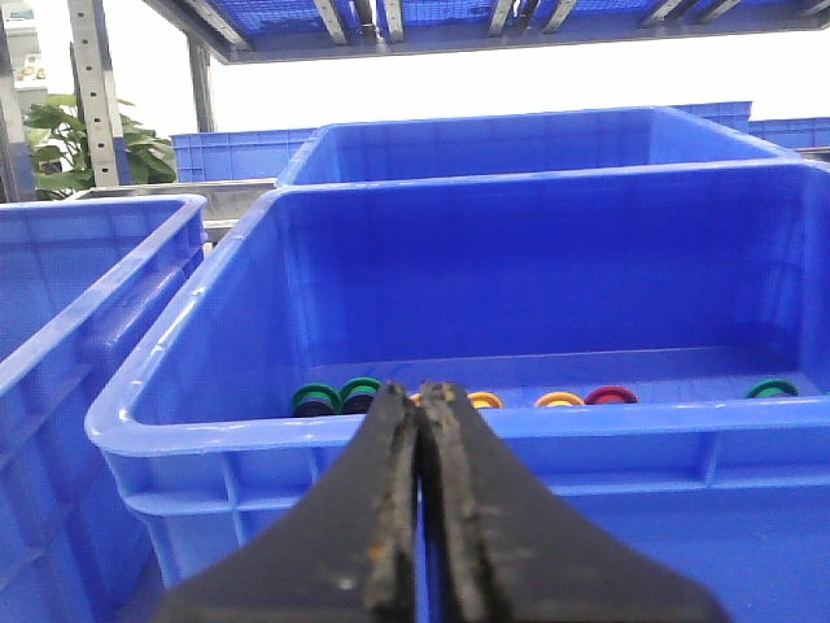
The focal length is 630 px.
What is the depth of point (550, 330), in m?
0.541
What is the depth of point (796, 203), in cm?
48.7
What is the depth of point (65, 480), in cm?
29.6
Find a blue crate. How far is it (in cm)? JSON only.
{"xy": [99, 247], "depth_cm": 50.7}
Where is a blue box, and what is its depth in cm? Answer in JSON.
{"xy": [620, 136], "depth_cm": 80.0}
